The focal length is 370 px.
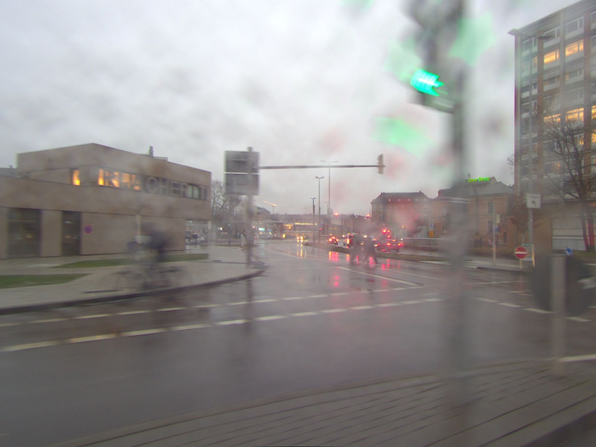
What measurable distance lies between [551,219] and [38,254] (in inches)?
1150

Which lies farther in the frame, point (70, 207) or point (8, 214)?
point (70, 207)

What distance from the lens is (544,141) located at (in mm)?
18945

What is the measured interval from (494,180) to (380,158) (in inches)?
248

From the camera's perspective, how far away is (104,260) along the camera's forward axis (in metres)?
19.9

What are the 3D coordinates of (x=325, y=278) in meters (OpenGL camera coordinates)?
(5.57, -10.93, -75.53)

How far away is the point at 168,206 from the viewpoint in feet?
105

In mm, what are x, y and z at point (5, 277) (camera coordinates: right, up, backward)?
(-10050, -1777, -12624)

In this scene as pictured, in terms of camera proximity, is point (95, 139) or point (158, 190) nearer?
point (95, 139)

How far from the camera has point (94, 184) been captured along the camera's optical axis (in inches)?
1015

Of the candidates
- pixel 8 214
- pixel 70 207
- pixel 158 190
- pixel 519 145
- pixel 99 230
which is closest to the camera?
pixel 519 145

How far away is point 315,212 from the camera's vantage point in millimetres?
76390

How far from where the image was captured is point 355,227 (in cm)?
2194

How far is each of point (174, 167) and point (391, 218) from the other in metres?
54.5

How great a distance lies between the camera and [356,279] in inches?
866

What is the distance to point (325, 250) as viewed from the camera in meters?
76.0

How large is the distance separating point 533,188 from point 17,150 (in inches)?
1435

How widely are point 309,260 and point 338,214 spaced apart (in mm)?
10903

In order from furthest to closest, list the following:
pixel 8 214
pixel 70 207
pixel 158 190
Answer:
pixel 158 190 → pixel 70 207 → pixel 8 214

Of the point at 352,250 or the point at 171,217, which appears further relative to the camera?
the point at 171,217

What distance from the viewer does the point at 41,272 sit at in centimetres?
1480

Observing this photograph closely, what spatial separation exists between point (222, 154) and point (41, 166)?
56.1 ft

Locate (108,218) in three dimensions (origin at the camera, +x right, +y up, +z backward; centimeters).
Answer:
(-1378, 34, -2678)
